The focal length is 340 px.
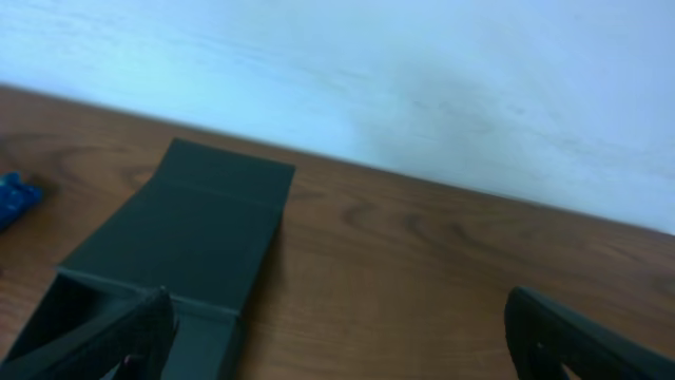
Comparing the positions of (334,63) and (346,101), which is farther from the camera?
(346,101)

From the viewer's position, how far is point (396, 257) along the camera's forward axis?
0.488m

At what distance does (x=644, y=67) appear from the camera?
1.177 feet

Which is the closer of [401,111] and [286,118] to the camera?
[401,111]

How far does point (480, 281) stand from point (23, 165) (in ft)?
2.233

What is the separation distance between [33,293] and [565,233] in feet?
2.452

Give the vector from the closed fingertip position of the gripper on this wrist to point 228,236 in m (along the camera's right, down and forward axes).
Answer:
(-0.136, 0.028, 0.344)

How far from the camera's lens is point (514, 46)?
1.207ft

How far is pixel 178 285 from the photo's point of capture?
1.197 feet

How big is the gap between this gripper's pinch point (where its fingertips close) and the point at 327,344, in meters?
0.364

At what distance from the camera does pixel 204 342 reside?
40.7 cm

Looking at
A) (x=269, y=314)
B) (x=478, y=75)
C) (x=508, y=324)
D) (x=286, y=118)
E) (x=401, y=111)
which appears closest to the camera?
(x=508, y=324)

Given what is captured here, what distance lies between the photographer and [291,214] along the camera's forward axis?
503mm

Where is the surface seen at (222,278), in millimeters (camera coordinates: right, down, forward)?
(-126, 101, 383)

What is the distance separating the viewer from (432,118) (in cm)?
47.4

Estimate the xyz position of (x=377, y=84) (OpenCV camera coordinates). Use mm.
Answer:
(56, -134, 446)

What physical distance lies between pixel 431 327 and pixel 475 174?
25.0cm

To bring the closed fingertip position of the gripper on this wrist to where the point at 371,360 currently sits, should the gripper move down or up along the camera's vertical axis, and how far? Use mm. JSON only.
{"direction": "down", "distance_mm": 177}

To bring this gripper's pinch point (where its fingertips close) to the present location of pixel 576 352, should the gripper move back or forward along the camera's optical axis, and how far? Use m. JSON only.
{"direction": "back", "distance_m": 0.029}

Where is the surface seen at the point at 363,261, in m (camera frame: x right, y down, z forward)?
(0.041, 0.102, 0.480)

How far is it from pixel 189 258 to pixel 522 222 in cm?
49.0

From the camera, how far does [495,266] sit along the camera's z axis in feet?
1.632

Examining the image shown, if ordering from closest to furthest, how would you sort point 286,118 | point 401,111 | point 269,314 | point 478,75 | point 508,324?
point 508,324
point 478,75
point 269,314
point 401,111
point 286,118

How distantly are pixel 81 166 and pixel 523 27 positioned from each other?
0.606m

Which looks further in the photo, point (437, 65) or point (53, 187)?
point (53, 187)

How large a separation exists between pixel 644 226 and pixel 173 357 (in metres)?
0.738

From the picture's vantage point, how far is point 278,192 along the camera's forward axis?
51.7 cm
